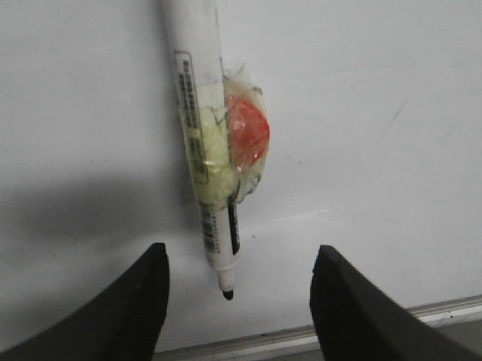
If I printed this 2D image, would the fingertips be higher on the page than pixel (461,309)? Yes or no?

Yes.

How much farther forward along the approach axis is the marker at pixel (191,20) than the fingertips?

0.7 in from the fingertips.

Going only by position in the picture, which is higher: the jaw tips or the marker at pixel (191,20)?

In the picture, the marker at pixel (191,20) appears higher than the jaw tips.

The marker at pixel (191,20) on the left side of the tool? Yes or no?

Yes

